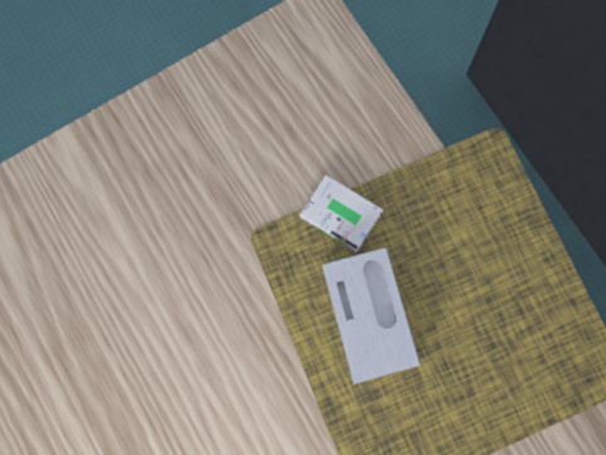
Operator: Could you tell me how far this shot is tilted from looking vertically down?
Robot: Around 12 deg
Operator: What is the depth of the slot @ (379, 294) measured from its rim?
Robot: Around 0.011 metres
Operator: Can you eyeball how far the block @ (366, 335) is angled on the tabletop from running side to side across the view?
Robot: Around 76 deg
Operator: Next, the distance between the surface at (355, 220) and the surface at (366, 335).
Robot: Around 0.114 metres
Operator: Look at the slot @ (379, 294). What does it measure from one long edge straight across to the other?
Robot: Around 0.018 metres
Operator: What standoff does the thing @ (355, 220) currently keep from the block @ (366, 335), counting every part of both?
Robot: Around 0.007 metres
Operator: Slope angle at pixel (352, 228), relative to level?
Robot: Around 0 deg
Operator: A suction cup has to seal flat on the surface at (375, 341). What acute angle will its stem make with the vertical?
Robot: Around 0 deg
